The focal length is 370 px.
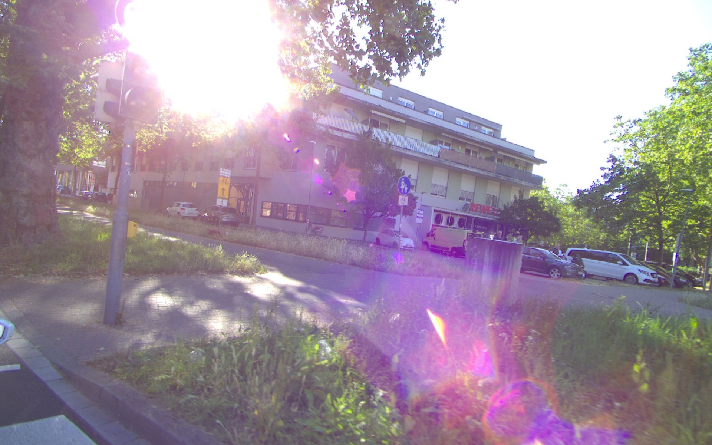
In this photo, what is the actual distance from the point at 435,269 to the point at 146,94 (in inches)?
385

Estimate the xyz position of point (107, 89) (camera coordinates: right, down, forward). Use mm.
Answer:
(-3124, -1717, 4570)

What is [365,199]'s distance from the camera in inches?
1215

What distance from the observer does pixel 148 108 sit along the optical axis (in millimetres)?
4266

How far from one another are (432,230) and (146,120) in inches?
1129

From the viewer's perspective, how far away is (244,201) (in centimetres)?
3589

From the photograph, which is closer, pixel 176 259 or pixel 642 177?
pixel 176 259

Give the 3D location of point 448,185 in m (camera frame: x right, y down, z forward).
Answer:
(9.10, -4.47, 36.64)

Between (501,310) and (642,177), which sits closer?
(501,310)

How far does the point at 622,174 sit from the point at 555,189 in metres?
28.0

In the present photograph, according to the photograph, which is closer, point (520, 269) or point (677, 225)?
point (520, 269)

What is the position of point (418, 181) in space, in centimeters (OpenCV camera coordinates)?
(576, -467, 3481)

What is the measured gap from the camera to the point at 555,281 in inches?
662

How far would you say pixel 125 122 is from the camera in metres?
4.34

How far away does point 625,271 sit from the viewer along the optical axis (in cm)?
2213

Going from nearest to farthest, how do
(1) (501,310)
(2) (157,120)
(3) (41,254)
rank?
1. (2) (157,120)
2. (1) (501,310)
3. (3) (41,254)

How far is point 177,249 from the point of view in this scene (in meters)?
9.46

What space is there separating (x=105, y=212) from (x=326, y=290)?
22.3m

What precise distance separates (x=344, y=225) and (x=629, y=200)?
22.6 metres

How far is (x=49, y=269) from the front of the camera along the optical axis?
6.57 metres

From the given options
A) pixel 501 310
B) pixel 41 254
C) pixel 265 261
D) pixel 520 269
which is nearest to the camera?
pixel 501 310

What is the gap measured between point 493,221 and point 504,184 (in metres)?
4.25

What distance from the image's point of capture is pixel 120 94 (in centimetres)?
461
